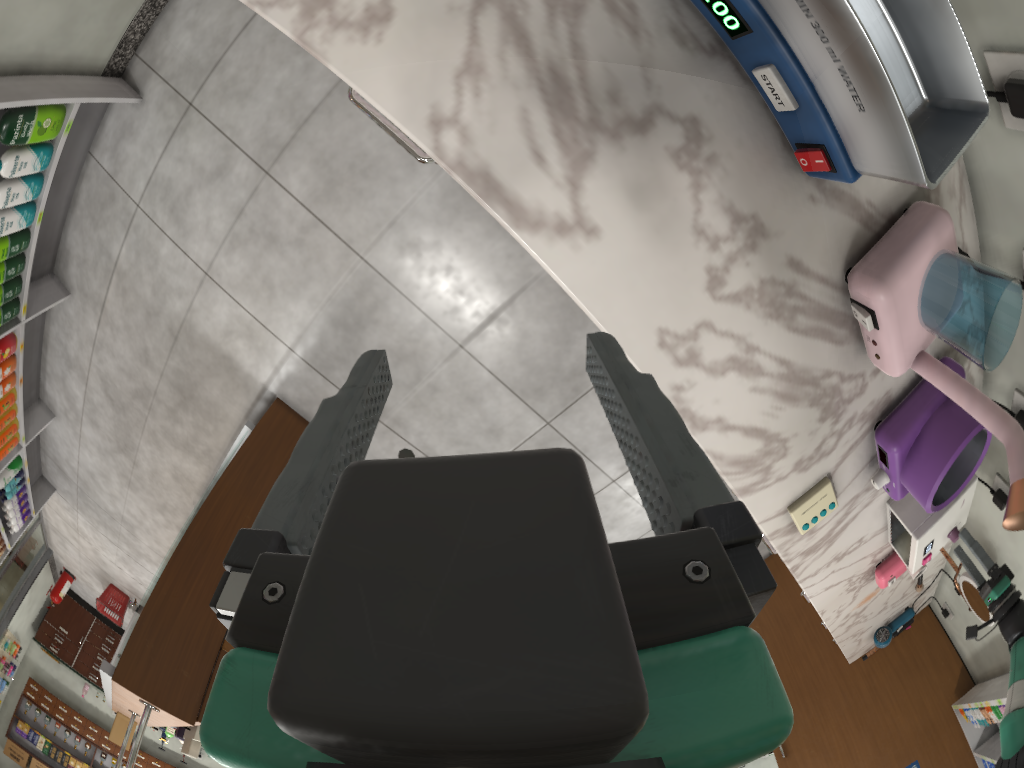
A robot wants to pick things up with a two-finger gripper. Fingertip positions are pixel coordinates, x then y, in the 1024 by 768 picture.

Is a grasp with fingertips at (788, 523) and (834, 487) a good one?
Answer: Yes

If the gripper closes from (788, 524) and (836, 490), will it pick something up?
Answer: Yes

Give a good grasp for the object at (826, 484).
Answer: [[786, 524], [836, 485]]

